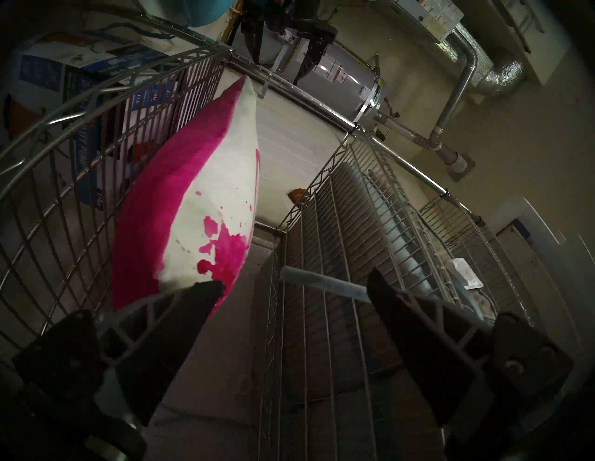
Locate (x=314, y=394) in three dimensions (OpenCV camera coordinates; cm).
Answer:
(3.5, 28.6, 34.9)

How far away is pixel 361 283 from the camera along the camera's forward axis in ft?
1.172

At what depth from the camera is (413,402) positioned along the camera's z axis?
20.2 cm

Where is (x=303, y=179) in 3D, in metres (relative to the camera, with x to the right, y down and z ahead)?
(0.059, -0.275, 1.342)

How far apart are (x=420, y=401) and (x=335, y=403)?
15.3cm

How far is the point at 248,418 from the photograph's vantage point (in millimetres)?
511

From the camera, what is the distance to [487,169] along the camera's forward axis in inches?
76.61

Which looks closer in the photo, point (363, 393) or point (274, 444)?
point (363, 393)

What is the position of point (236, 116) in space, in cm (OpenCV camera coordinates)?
(-8.3, -15.8, 31.8)

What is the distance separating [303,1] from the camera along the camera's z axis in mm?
242

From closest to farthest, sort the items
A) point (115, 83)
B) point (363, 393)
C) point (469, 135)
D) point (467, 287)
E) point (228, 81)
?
point (115, 83) < point (363, 393) < point (467, 287) < point (228, 81) < point (469, 135)

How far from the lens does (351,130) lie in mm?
543

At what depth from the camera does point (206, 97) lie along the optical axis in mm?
457

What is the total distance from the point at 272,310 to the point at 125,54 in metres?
0.642

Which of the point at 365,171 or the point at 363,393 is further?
the point at 365,171

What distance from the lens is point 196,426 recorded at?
445 millimetres

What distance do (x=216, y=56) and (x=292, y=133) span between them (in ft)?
4.596

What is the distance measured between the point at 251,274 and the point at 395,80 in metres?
2.655

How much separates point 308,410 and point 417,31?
251.3 centimetres

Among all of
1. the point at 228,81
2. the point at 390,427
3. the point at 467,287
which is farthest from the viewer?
the point at 228,81

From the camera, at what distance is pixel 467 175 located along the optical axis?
7.013 feet

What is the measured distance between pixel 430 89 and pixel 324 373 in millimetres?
3100

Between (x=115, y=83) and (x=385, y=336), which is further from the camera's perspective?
(x=385, y=336)
